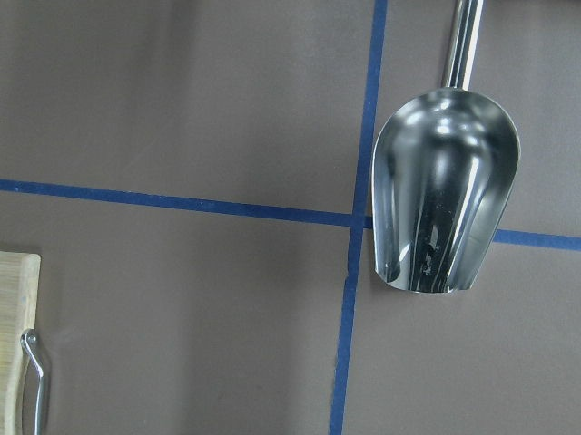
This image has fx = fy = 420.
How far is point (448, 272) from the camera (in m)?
0.30
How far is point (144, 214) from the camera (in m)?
0.35
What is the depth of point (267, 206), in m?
0.34
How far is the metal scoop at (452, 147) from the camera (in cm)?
28.2
